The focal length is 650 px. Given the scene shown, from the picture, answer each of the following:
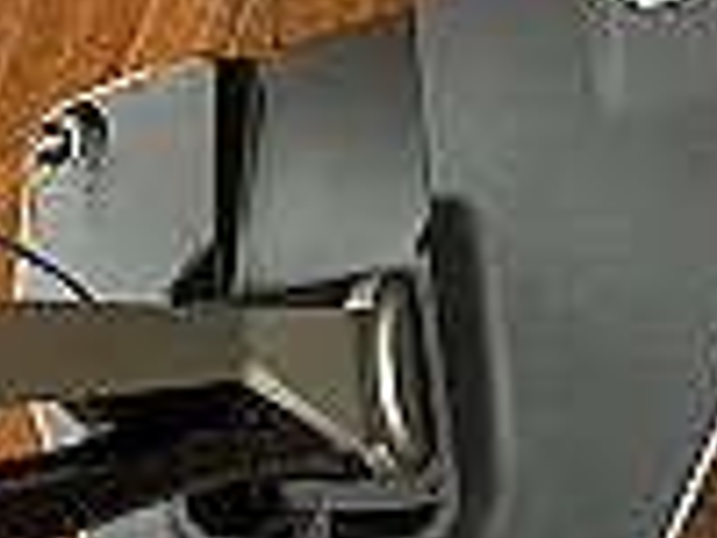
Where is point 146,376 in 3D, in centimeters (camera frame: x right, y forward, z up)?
(-8.0, 25.8, -4.1)

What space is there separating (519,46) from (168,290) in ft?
1.062

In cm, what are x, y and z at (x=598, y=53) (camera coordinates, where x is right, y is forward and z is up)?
(15.5, 40.1, 13.9)

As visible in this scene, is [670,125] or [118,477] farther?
[670,125]

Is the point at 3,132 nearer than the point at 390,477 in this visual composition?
No

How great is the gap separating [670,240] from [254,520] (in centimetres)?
33.1

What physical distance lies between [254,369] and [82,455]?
0.077m

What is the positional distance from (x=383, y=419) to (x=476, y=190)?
16.0 centimetres

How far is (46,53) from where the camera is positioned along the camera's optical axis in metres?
1.038

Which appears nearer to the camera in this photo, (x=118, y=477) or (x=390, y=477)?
(x=118, y=477)

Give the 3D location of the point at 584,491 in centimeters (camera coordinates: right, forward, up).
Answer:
(12.8, 35.8, -12.7)

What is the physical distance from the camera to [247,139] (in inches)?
22.77

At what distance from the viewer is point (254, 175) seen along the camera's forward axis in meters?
0.565

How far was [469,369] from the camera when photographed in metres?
0.396

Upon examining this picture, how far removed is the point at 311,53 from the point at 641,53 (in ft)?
0.902

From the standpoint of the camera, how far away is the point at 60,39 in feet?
3.369

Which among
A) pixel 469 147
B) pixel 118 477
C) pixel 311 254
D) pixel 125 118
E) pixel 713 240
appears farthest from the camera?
pixel 125 118

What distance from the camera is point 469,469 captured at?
38.4 centimetres

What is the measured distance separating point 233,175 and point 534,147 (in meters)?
0.265

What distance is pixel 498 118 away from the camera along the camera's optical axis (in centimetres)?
42.4

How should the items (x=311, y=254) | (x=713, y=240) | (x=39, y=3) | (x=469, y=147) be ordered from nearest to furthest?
(x=713, y=240), (x=469, y=147), (x=311, y=254), (x=39, y=3)

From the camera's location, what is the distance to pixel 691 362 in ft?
1.140

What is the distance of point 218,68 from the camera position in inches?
22.41
